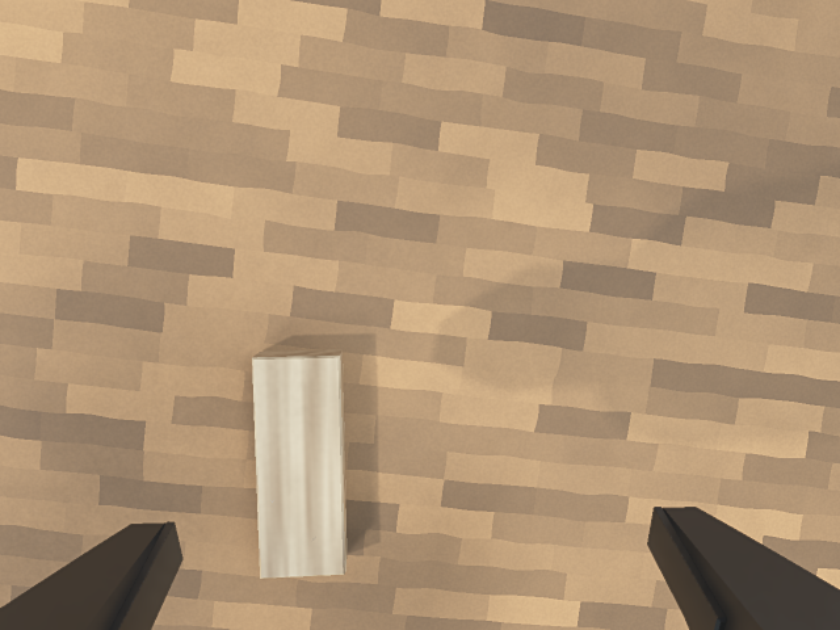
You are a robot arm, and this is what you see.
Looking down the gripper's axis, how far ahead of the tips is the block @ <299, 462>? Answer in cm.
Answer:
around 4.8 cm
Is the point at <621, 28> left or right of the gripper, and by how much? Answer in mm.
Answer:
right by 57 mm
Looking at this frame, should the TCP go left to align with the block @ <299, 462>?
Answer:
yes
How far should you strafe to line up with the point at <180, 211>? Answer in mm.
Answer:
left by 60 mm
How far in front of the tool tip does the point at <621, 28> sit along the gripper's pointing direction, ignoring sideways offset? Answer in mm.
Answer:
around 97 mm
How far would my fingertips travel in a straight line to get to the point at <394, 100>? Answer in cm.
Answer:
around 10.9 cm
